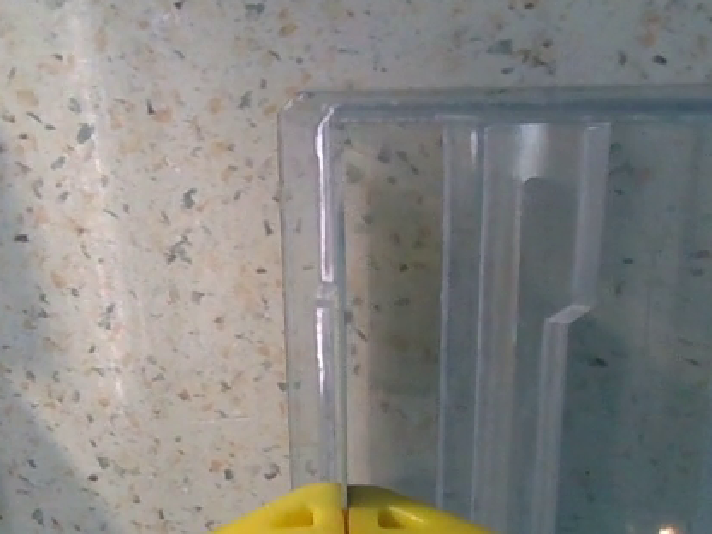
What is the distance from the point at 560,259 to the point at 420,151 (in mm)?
34

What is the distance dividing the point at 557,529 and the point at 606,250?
0.060 m

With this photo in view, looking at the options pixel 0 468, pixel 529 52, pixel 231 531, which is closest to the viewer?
pixel 231 531

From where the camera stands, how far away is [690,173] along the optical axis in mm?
122

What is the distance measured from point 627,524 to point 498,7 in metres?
0.106

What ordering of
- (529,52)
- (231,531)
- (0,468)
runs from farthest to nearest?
1. (0,468)
2. (529,52)
3. (231,531)

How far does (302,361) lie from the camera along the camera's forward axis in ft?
0.470

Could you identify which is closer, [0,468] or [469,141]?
[469,141]

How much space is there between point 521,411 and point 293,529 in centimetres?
7.3

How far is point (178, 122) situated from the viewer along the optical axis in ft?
0.446

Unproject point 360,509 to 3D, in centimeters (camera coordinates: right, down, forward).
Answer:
(0.0, 2.9, 8.1)

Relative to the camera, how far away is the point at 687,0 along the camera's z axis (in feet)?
0.379

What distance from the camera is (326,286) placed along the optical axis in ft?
0.453

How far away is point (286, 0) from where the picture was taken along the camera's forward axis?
0.127 meters

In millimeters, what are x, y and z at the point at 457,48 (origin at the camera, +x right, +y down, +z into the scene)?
(19, -40, 124)

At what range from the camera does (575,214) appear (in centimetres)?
12.6

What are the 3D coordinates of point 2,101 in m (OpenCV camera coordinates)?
(-0.076, -0.036, 0.141)

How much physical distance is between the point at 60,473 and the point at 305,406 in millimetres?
67

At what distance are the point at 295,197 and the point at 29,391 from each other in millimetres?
82

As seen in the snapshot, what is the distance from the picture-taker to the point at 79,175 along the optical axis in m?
0.142

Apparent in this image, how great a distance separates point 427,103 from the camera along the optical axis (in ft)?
0.415

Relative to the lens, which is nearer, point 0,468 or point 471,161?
point 471,161

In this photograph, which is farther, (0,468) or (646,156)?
(0,468)
